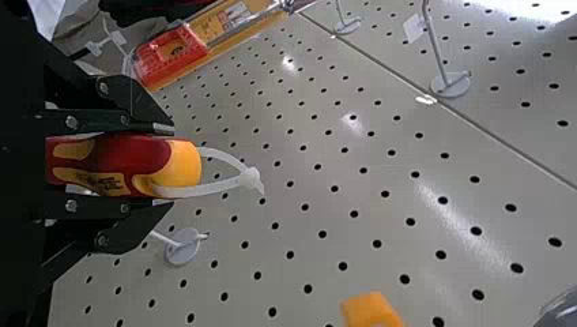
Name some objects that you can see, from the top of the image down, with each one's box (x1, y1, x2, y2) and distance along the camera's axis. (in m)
metal pegboard hook: [422, 0, 471, 98], 0.271 m
metal pegboard hook: [333, 0, 362, 35], 0.391 m
orange plastic object: [135, 0, 288, 91], 0.335 m
orange plastic object: [135, 25, 208, 87], 0.316 m
metal pegboard hook: [150, 228, 208, 266], 0.254 m

